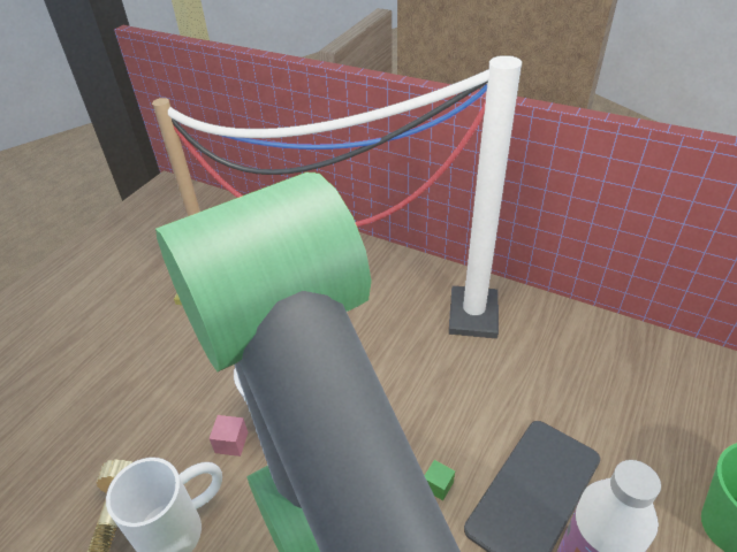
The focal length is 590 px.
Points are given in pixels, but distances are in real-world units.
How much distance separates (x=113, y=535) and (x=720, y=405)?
0.651 metres

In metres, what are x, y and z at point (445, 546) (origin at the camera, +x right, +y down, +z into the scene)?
(0.035, 0.124, 0.274)

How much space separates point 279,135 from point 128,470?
36.9cm

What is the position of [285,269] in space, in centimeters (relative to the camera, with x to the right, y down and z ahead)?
(-4.0, -0.3, 28.2)

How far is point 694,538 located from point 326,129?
20.92 inches

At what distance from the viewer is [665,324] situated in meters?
0.756

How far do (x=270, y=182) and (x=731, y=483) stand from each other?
0.711 meters

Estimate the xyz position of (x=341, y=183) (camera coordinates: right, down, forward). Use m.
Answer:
(-0.041, -0.137, 0.871)

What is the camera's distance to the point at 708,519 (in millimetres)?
563

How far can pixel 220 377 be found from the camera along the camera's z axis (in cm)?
72.1

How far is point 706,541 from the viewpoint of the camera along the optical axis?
0.570m

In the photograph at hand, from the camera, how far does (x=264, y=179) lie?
0.950 metres

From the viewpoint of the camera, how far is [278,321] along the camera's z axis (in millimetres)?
281

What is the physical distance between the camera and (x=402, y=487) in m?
0.274

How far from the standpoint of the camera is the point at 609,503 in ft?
1.458

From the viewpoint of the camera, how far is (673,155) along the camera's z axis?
2.037 ft

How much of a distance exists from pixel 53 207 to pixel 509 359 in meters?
2.368
